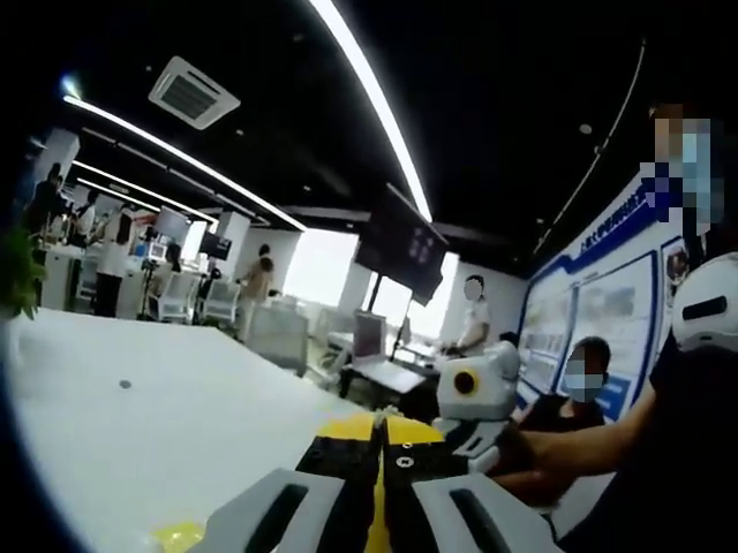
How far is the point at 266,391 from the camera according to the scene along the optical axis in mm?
709

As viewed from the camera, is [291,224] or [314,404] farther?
[291,224]

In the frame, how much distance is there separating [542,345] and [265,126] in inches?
165.67

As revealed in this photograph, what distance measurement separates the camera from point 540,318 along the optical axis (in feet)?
9.39

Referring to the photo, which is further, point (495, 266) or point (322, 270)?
point (322, 270)

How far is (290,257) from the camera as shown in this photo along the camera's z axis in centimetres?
548.4

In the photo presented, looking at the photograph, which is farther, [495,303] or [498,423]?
[495,303]

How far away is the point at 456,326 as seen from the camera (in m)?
4.46

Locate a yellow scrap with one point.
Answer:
(179,535)

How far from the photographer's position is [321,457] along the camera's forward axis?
6.8cm

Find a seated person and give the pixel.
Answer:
(582, 375)

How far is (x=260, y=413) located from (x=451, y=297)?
4385 millimetres

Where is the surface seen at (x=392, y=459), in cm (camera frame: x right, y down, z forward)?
(0.4, 5.2, 6.8)

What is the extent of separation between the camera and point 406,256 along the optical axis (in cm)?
107.0

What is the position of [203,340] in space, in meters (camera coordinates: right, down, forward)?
(-0.818, 0.182, 0.895)

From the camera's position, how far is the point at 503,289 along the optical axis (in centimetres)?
428.6

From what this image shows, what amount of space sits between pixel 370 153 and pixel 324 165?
2.522ft

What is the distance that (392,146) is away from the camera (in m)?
1.86

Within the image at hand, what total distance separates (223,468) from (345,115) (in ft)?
8.72
